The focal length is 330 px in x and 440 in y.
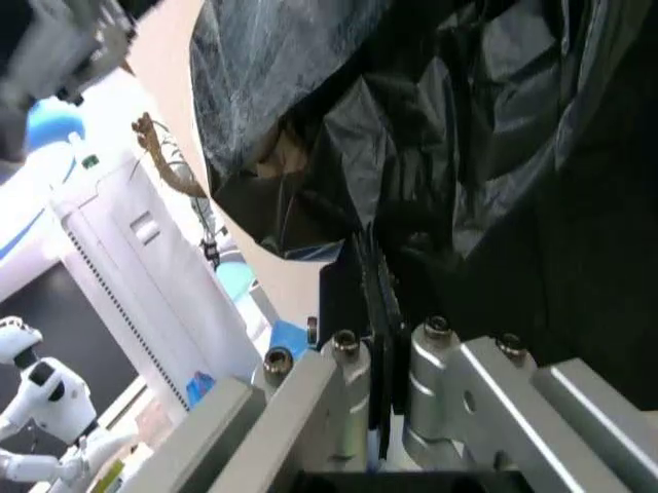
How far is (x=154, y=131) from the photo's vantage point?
3.527 ft

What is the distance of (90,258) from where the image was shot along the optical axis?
3.319 feet

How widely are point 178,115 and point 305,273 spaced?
0.313 meters

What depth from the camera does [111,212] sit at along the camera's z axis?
1.066 metres

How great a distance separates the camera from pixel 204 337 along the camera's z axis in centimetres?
116.8

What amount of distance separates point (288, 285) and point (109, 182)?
0.803 metres

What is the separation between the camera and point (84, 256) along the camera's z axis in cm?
100.8

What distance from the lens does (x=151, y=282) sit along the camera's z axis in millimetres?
1101

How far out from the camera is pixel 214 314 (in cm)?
120.4

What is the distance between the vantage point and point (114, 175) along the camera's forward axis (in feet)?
3.587

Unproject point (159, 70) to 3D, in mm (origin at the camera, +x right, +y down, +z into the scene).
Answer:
(-284, -228, 571)

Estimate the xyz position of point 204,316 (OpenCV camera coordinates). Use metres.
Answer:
(-0.429, 0.182, 1.181)

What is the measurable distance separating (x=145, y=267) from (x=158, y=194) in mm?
204

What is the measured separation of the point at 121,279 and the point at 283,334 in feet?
2.221

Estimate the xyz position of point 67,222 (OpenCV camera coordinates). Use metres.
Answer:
(-0.770, -0.057, 0.991)

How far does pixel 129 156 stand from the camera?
3.718 feet
